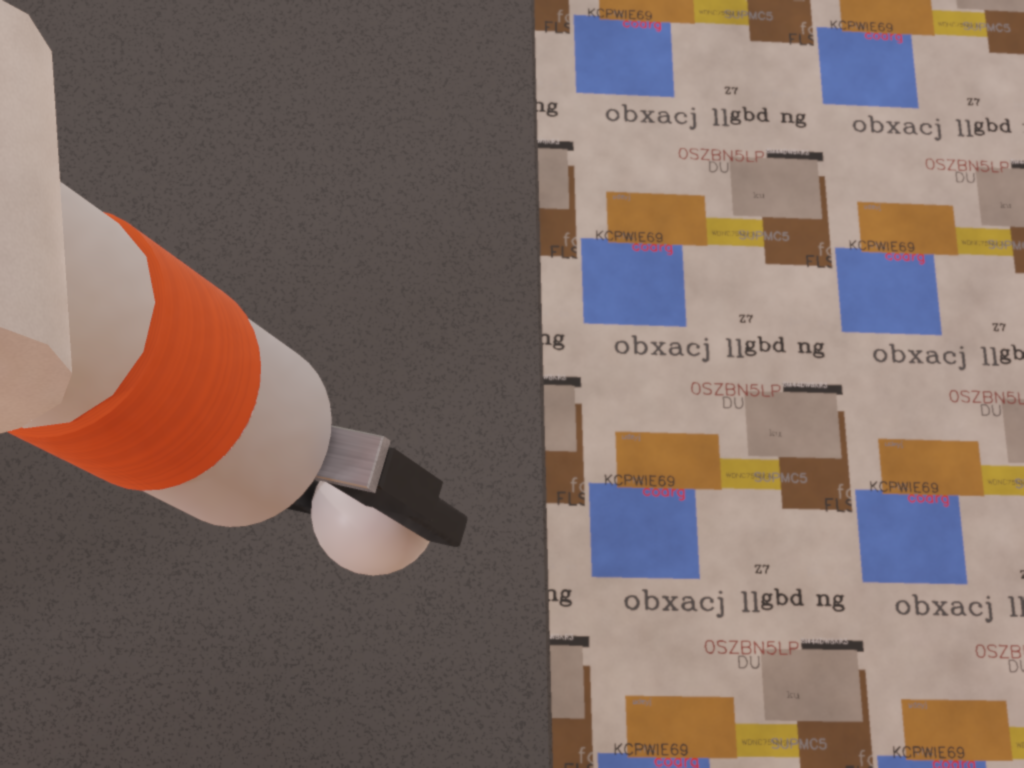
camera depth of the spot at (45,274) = 46.3 centimeters.
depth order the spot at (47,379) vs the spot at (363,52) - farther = The spot at (363,52).
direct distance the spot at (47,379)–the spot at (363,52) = 55.2 centimeters.
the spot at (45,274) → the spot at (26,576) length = 44.8 centimeters.
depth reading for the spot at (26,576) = 88.7 centimeters.
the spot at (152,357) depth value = 53.4 centimeters.
